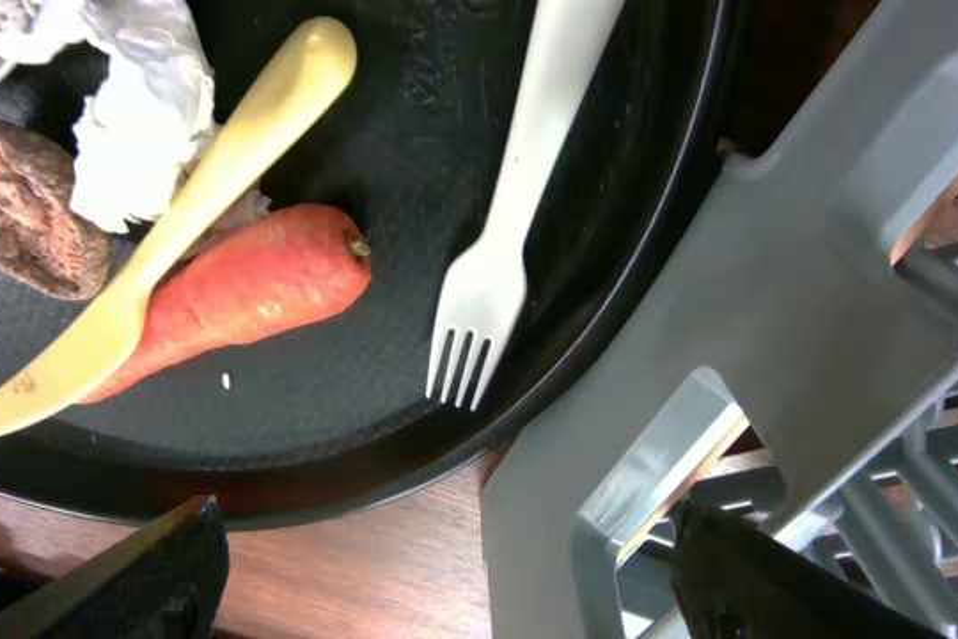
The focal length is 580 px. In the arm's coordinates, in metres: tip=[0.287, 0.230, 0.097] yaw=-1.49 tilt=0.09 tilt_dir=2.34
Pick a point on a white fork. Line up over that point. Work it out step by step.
White fork: pixel (485, 281)
Spot straight below the gripper: (473, 289)
Gap right in the image ≈ 0.003 m
Gap up in the image ≈ 0.003 m
Image right, in the arm's axes = (cos(yaw), sin(yaw)) = (cos(-1.49), sin(-1.49)) = (0.081, -0.997)
Image up, in the arm's axes = (-sin(yaw), cos(yaw)) = (0.997, 0.081)
Move = gap right × image right + gap up × image up = 0.003 × (0.081, -0.997) + 0.003 × (0.997, 0.081) = (0.003, -0.003) m
Target = tip + move = (0.287, 0.230) + (0.003, -0.003) = (0.290, 0.227) m
Length of the move = √(0.003² + (-0.003)²) = 0.004 m
Lined up before moving (within 0.02 m)? 0.004 < 0.02, so yes
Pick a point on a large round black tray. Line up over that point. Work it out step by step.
Large round black tray: pixel (323, 437)
Spot straight below the gripper: (473, 289)
Gap right in the image ≈ -0.056 m
Gap up in the image ≈ -0.070 m
Image right, in the arm's axes = (cos(yaw), sin(yaw)) = (cos(-1.49), sin(-1.49)) = (0.081, -0.997)
Image up, in the arm's axes = (-sin(yaw), cos(yaw)) = (0.997, 0.081)
Move = gap right × image right + gap up × image up = -0.056 × (0.081, -0.997) + (-0.070) × (0.997, 0.081) = (-0.074, 0.050) m
Target = tip + move = (0.287, 0.230) + (-0.074, 0.050) = (0.213, 0.280) m
Length of the move = √((-0.074)² + 0.050²) = 0.089 m
Lined up before moving (within 0.02 m)? 0.089 ≥ 0.02, so no
